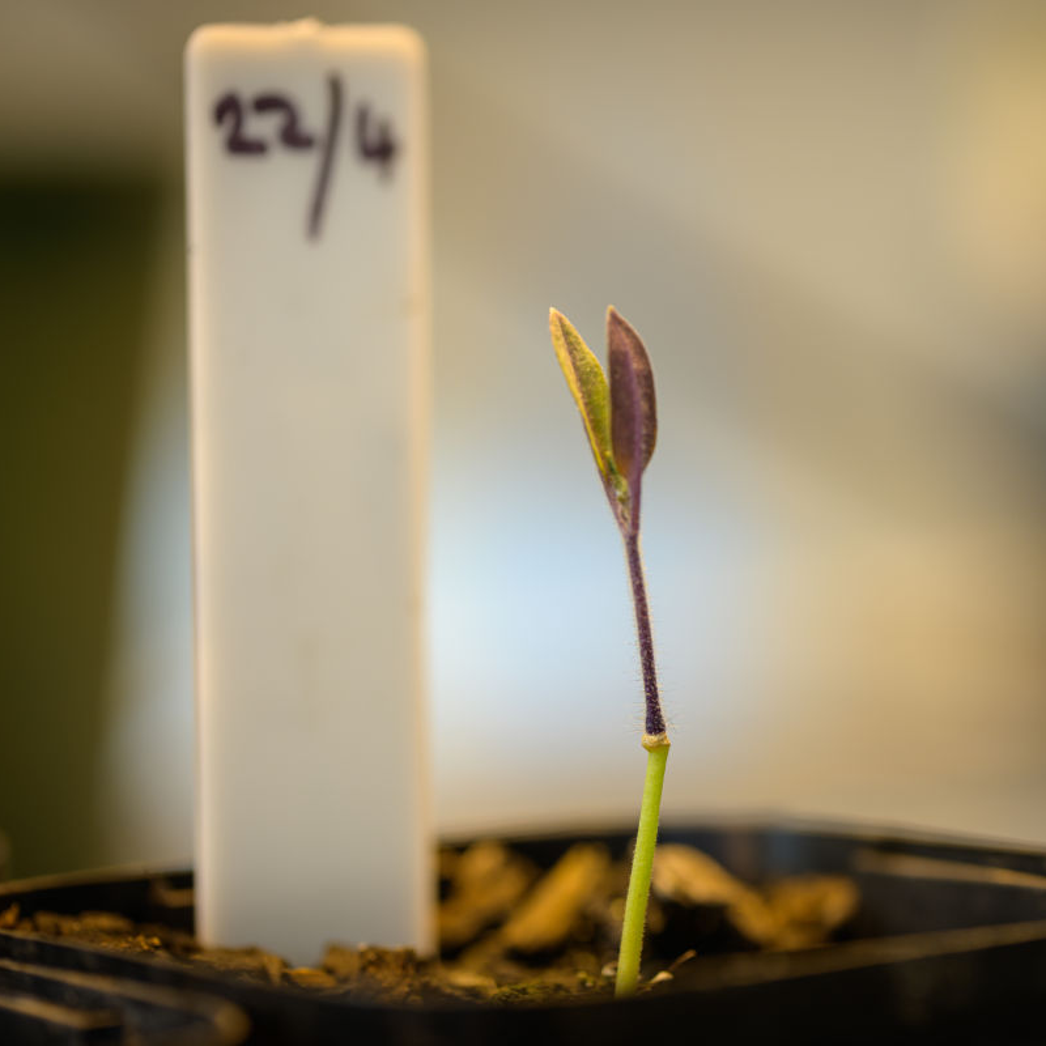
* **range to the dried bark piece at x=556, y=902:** 7 in.
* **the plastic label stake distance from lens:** 6 in.
